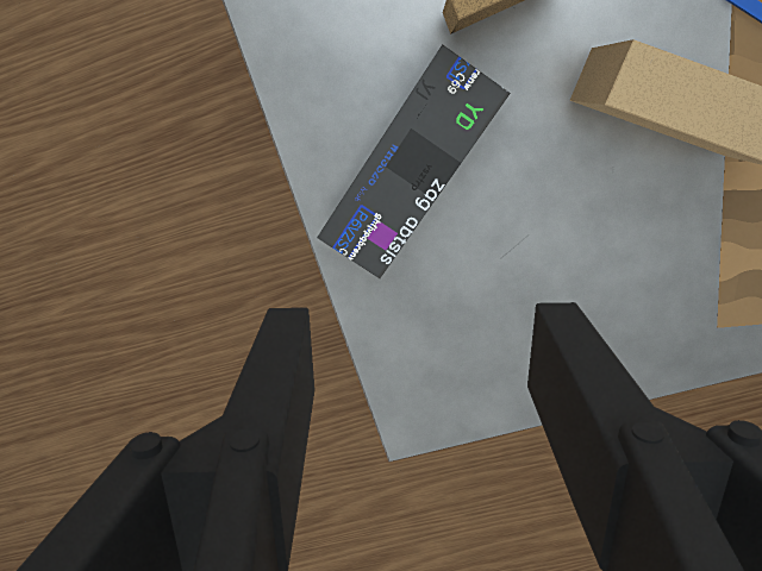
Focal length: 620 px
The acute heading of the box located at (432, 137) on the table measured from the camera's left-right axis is 56 deg.
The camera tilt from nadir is 18 deg.
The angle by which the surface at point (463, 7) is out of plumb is 89 deg.
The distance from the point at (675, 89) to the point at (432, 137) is 16.0 cm.
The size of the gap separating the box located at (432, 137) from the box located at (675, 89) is 5.4 cm.
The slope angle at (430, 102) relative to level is 0 deg.
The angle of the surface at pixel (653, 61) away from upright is 90 deg.
